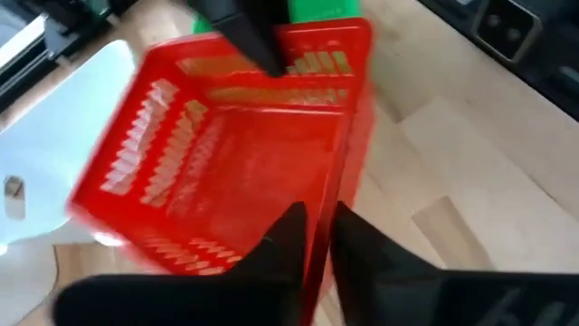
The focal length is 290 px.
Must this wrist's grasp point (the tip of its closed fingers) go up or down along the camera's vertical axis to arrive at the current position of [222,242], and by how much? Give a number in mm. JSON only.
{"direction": "down", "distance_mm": 22}

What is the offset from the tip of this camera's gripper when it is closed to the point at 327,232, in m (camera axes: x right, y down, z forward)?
(0.001, 0.002, -0.019)

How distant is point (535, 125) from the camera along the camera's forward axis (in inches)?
8.52

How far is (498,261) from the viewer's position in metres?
0.200

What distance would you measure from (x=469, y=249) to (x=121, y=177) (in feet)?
0.763

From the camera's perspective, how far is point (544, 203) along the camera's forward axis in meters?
0.201

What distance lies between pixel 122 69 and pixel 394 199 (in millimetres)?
296

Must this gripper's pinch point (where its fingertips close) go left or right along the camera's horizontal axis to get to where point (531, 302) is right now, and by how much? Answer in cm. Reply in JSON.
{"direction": "right", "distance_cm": 1.9}

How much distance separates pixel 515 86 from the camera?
22.9 centimetres

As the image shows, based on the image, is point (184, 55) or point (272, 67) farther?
point (184, 55)

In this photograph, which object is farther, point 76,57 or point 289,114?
point 76,57

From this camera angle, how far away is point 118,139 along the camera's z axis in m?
0.161

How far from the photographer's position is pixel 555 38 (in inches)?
8.39

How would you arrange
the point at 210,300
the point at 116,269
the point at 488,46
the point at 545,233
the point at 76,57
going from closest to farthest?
the point at 210,300 → the point at 545,233 → the point at 488,46 → the point at 116,269 → the point at 76,57

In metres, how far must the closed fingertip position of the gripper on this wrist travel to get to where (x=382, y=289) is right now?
0.054

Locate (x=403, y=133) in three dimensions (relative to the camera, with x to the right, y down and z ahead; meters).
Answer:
(0.095, -0.027, 0.249)

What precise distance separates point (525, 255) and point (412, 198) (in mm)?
79

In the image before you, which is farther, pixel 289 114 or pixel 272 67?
pixel 289 114

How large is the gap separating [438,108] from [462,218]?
0.093 meters

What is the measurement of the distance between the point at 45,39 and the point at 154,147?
0.478m

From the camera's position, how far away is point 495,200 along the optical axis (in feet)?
0.693

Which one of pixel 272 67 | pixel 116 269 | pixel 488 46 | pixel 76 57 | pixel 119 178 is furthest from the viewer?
pixel 76 57

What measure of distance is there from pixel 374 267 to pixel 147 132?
15.7cm

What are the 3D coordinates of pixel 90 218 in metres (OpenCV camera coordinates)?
(-0.100, 0.026, 0.144)

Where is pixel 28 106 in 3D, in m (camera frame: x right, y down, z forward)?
(-0.425, -0.095, 0.469)

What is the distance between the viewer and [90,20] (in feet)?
1.481

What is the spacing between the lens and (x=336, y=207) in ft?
0.317
